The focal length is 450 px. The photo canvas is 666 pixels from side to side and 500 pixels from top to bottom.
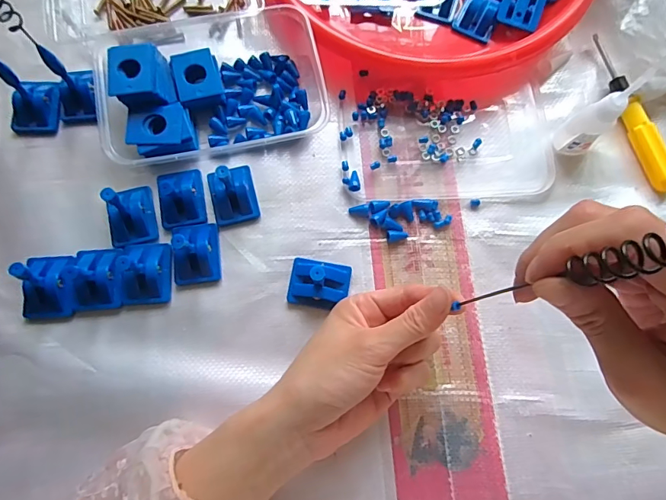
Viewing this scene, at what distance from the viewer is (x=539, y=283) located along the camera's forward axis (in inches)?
6.94

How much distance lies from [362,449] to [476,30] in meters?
0.35

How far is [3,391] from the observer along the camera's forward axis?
1.016ft

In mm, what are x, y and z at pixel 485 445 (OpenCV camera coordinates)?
(106, 135, 308)

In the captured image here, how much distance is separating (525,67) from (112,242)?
36.6 centimetres

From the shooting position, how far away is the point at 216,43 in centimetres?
38.7

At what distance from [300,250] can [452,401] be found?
0.507 ft

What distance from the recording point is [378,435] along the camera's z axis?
0.31 meters

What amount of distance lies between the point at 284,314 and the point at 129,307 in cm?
11.4

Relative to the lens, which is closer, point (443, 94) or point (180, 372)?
point (180, 372)

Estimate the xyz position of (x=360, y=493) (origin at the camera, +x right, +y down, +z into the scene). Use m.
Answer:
(0.018, 0.164, 0.300)

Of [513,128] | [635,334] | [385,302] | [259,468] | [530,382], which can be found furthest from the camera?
[513,128]

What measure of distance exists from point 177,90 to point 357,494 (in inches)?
12.83

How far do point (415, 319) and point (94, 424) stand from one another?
9.04 inches

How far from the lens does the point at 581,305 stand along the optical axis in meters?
0.18

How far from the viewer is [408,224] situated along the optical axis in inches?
13.73

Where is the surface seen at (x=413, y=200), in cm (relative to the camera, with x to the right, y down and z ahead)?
(6.3, -3.8, 34.9)

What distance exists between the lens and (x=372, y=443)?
309mm

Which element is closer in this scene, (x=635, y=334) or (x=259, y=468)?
(x=635, y=334)

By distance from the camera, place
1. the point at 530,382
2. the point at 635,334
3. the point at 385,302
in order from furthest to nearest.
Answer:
1. the point at 530,382
2. the point at 385,302
3. the point at 635,334

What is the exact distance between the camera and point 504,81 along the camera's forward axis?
0.38 meters

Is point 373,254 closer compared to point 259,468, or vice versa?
point 259,468

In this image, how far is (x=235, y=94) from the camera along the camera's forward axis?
36.8cm
